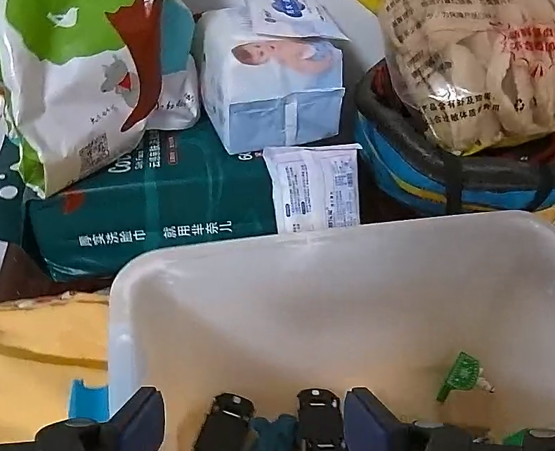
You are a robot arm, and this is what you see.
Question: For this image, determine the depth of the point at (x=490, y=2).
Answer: That's 45.6 cm.

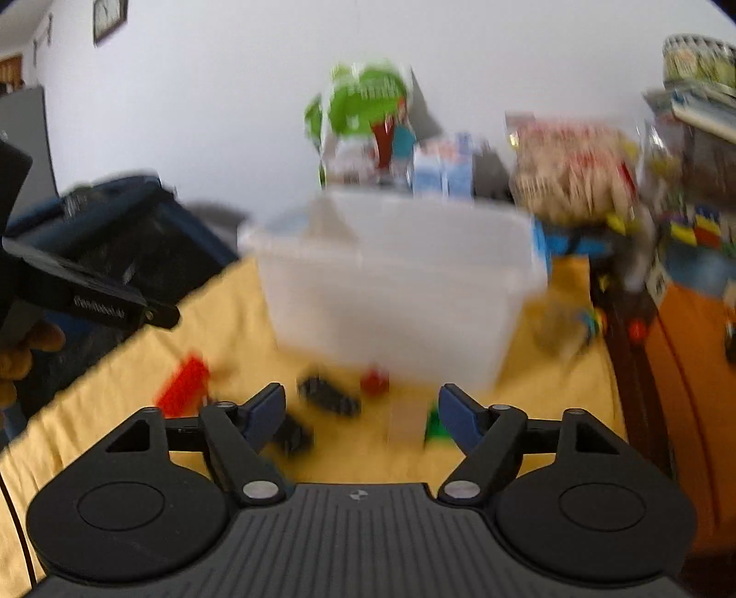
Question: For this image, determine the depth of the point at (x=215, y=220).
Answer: That's 105.1 cm.

